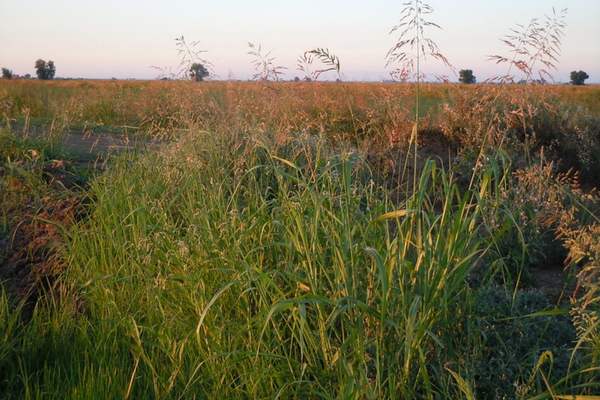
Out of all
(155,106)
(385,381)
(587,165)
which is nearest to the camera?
(385,381)

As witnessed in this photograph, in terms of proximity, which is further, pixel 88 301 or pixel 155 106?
pixel 155 106

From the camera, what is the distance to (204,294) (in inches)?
154

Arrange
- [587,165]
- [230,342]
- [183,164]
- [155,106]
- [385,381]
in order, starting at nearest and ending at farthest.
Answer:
[385,381]
[230,342]
[183,164]
[587,165]
[155,106]

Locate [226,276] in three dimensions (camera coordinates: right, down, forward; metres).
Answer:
(-0.40, 0.41, 4.02)

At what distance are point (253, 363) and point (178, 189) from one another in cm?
202

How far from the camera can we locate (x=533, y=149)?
775cm

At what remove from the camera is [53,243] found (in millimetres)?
5395

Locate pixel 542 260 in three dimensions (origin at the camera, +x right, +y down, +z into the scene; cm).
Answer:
(169, 42, 518)

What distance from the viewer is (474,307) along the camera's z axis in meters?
3.59

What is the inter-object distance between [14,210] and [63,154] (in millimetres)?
1404

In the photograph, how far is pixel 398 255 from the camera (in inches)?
131

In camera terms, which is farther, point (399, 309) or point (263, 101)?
point (263, 101)

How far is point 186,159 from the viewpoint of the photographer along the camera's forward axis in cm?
569

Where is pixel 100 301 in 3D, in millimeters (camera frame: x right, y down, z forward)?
(-1233, 627, 4586)

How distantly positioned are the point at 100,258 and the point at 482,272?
250cm

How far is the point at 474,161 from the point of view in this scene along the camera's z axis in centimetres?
642

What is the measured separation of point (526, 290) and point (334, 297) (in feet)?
5.09

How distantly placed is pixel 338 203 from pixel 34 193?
3115mm

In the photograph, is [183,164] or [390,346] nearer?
[390,346]

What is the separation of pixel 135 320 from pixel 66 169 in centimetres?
319

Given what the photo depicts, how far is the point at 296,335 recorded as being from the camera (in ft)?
11.8

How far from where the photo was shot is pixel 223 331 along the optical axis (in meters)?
3.79
